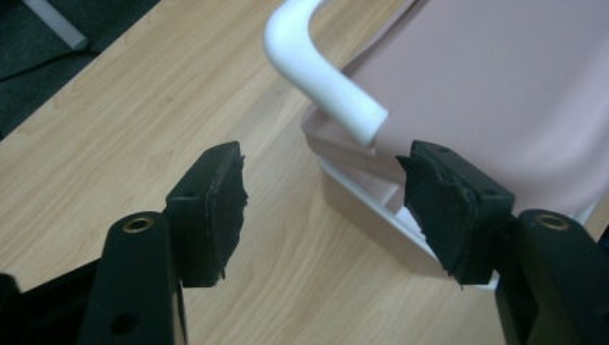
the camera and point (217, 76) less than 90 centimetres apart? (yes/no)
Yes

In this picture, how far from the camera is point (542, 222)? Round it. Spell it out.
Seven centimetres

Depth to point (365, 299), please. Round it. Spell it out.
Thirty-one centimetres

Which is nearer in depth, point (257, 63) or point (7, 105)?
Point (257, 63)

